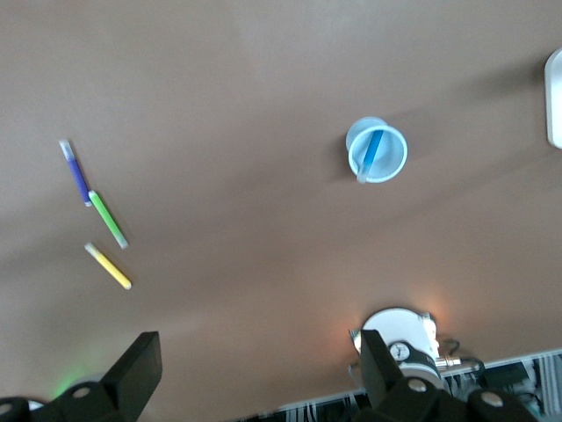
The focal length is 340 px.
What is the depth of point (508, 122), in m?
0.592
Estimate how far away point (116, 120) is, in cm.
63.0
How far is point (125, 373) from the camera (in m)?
0.116
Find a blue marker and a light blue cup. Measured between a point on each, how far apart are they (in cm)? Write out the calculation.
Blue marker: pixel (67, 149), depth ≈ 65.3 cm
Light blue cup: pixel (391, 156), depth ≈ 58.0 cm
Gap in the image plane ≈ 60.4 cm
Depth gap = 65.3 − 58.0 = 7.3 cm
Total distance = √(gap in the image plane² + depth gap²) = √(60.4² + 7.3²) = 60.8 cm
